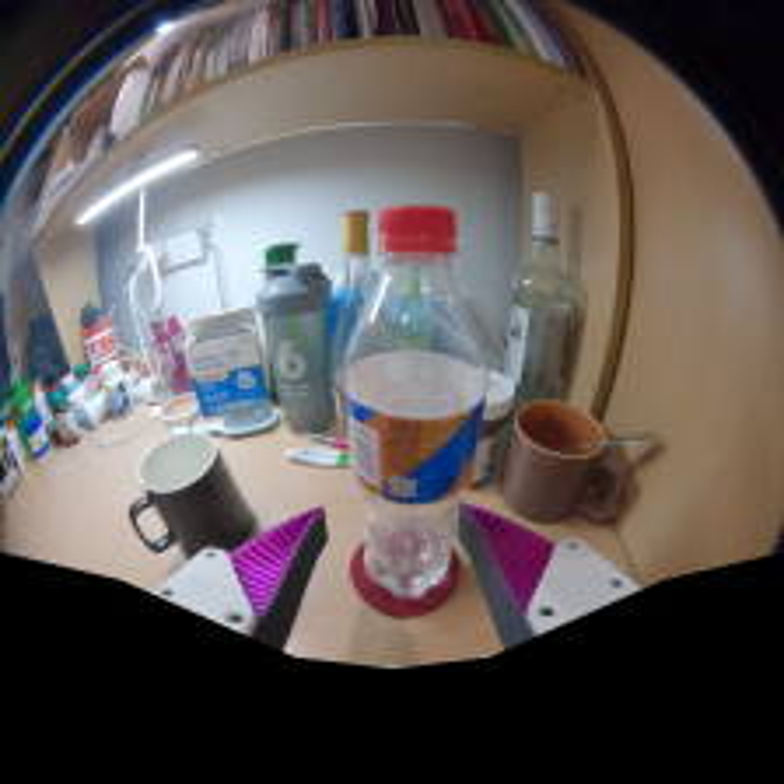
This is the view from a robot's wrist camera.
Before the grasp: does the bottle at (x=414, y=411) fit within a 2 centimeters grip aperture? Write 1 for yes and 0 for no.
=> 0
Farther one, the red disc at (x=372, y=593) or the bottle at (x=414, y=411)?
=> That would be the red disc.
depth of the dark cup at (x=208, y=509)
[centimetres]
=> The camera is 21.0 centimeters from the dark cup at (x=208, y=509).
